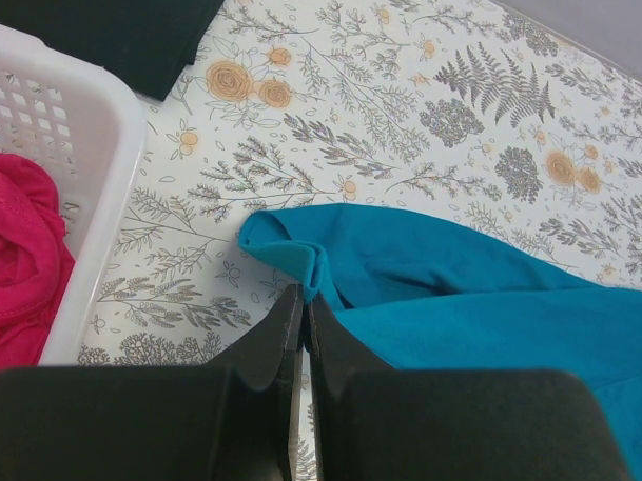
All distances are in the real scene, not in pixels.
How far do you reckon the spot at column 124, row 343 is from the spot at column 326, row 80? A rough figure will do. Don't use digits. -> Two hundred seventy-nine millimetres.
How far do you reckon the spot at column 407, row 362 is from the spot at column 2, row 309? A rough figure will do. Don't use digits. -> Two hundred fifty-six millimetres.
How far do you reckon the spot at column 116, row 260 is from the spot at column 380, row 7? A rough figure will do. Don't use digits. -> Three hundred fifty-six millimetres.
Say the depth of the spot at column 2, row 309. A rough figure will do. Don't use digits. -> Two hundred twenty-seven millimetres.
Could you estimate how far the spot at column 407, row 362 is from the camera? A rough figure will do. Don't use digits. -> Two hundred ninety-three millimetres.
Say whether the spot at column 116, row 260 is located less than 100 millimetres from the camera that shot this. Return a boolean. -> False
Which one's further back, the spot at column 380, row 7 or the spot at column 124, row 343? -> The spot at column 380, row 7.
